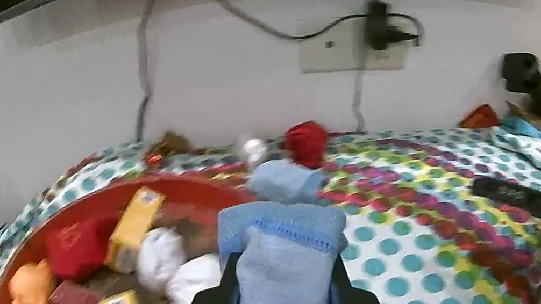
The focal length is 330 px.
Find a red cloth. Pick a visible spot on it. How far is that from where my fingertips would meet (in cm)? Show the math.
Where the fingertips would meet: at (283, 260), depth ~ 13.1 cm
Red cloth: at (305, 140), depth ~ 46.2 cm
Ahead = object depth - fingertip depth = 46.2 - 13.1 = 33.1 cm
Right of the fingertips ~ 3.1 cm
Down from the fingertips ~ -8.1 cm
Distance = sqrt(ahead**2 + right**2 + down**2) = sqrt(33.1**2 + 3.1**2 + (-8.1)**2) = 34.2 cm
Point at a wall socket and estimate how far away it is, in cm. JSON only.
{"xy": [332, 51], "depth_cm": 48.6}
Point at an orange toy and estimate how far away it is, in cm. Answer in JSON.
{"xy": [30, 286], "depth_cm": 24.4}
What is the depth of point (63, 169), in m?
0.57
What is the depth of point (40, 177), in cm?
57.1
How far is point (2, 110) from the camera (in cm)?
48.4
